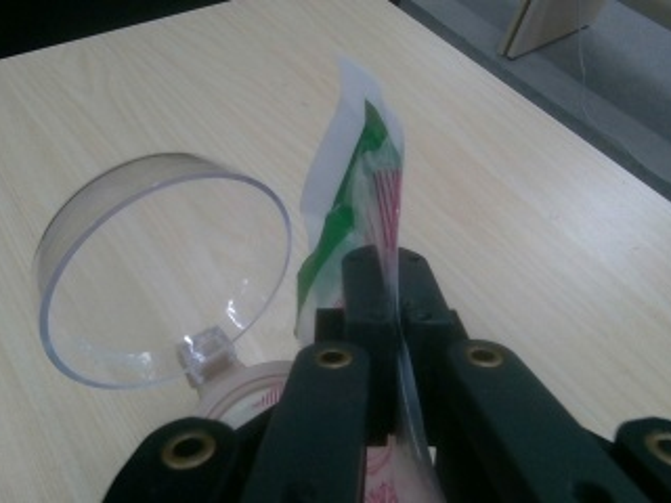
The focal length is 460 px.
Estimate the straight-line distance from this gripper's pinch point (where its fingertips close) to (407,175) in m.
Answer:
0.275

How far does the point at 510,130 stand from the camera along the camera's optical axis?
419mm

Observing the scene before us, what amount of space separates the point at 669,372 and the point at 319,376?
1.092 feet

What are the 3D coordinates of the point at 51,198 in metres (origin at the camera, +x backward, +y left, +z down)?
(-0.318, 0.199, -0.037)

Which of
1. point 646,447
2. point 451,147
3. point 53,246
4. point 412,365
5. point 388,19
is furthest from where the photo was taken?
point 388,19

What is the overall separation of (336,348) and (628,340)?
31.5 cm

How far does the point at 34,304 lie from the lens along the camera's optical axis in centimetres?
27.4

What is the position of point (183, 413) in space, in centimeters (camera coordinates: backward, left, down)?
(-25.0, 8.4, 9.0)

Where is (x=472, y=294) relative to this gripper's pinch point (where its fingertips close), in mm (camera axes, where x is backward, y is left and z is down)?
(-205, -87, 21)

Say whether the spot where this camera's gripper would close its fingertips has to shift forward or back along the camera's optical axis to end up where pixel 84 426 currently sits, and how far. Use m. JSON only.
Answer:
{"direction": "forward", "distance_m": 0.128}

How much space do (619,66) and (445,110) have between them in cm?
163.1

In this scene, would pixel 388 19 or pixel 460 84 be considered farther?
pixel 388 19

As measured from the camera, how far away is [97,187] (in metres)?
0.115

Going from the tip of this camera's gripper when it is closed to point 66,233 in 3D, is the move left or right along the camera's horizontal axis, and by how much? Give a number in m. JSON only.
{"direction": "left", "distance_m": 0.075}

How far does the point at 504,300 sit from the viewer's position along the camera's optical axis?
31.8 cm

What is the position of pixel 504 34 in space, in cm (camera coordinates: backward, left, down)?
(-153.6, -57.2, -73.5)

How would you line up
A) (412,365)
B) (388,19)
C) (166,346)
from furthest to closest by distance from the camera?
1. (388,19)
2. (166,346)
3. (412,365)

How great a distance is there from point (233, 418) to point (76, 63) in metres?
0.374

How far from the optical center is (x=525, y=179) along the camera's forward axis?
0.387 m

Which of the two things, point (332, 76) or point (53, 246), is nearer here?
point (53, 246)

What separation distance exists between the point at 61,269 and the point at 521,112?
1.418 ft

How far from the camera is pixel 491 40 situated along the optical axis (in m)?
1.629

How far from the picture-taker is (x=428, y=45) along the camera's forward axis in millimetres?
481

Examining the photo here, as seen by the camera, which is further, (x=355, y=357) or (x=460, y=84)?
(x=460, y=84)

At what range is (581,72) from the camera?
1590 mm

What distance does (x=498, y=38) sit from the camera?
1638 millimetres
